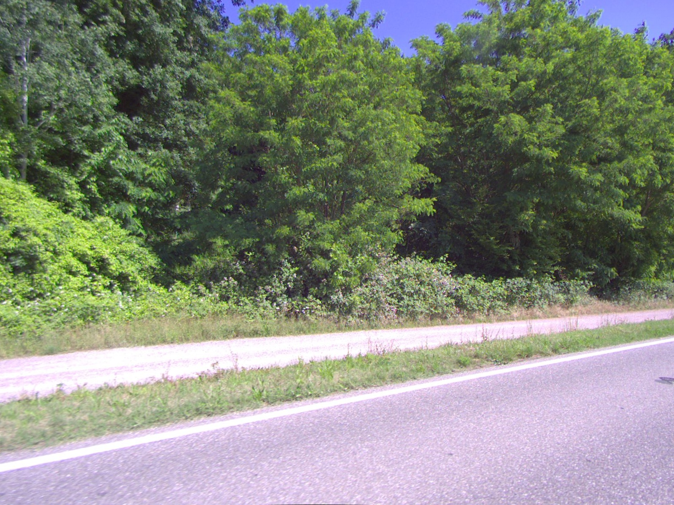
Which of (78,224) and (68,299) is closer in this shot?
(68,299)

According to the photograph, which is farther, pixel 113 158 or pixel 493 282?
pixel 493 282

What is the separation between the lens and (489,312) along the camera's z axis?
47.0 feet

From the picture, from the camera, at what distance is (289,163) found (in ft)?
42.3

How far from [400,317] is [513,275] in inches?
235

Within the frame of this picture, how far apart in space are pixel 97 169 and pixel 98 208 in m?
1.81

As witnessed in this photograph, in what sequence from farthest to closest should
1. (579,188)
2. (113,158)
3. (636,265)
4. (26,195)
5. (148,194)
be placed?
1. (636,265)
2. (579,188)
3. (148,194)
4. (113,158)
5. (26,195)

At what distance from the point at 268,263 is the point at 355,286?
311 cm

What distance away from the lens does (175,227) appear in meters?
17.1

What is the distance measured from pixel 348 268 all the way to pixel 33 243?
317 inches

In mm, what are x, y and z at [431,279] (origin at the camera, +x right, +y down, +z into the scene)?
(3159, 874, 13983)

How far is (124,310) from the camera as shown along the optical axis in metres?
10.5

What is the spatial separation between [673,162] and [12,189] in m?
26.6

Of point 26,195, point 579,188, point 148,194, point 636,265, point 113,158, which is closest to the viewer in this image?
point 26,195

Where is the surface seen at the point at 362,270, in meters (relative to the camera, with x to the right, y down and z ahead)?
(0.79, 0.54, 12.91)

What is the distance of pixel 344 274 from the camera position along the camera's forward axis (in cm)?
1190

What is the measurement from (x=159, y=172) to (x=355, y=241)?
8.40 meters

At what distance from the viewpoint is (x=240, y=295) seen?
12.4 m

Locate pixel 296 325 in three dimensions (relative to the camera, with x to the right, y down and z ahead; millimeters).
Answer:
(-1060, 1812, 10715)

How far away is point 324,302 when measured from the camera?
1189 cm

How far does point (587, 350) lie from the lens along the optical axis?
22.7 ft

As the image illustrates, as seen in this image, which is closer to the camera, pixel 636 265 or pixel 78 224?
pixel 78 224

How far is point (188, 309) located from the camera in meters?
10.6
